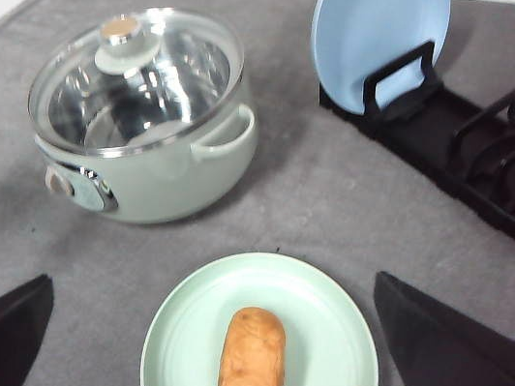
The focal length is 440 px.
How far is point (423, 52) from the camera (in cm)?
51.5
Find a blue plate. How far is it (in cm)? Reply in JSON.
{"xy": [384, 2], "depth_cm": 51.0}
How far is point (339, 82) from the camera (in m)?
0.517
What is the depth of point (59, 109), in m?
0.502
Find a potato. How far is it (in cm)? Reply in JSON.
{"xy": [251, 376], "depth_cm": 33.8}
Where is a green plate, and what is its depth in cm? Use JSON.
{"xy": [331, 357], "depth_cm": 38.0}
